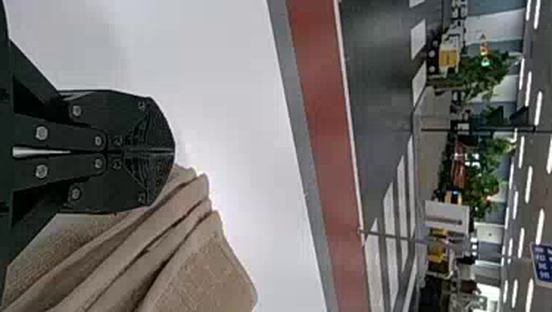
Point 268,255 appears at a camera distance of 0.473 meters.
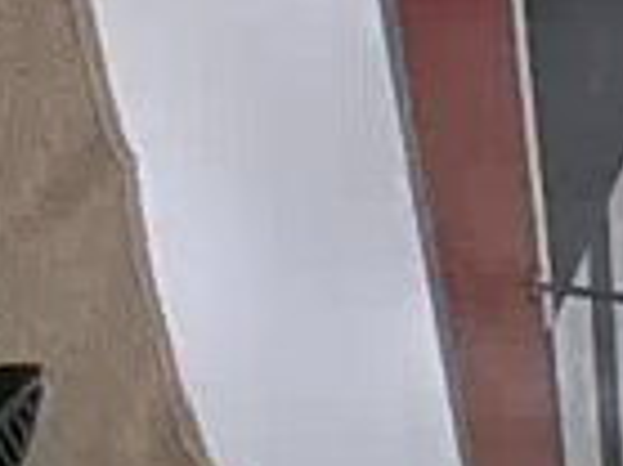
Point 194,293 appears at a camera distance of 0.435 meters.
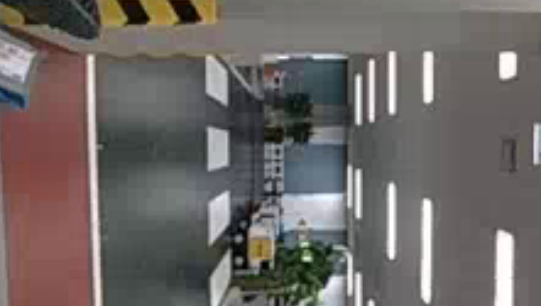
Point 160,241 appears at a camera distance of 4.368 meters.
